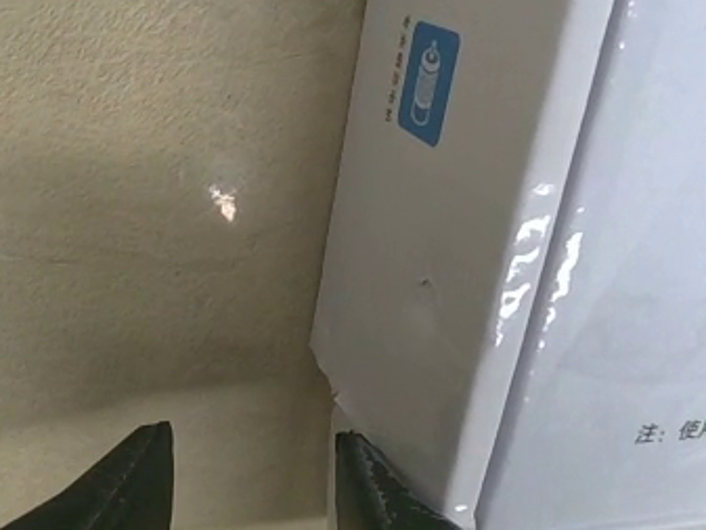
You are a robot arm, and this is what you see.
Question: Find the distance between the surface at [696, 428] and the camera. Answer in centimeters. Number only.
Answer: 12.6

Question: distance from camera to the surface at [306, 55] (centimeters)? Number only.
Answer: 14.4

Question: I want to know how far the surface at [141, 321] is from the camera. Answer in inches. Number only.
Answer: 6.0

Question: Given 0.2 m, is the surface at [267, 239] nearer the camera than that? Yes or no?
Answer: yes

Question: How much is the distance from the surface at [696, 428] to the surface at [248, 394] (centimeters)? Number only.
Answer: 8.5

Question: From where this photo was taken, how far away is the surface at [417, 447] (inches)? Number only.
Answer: 4.8

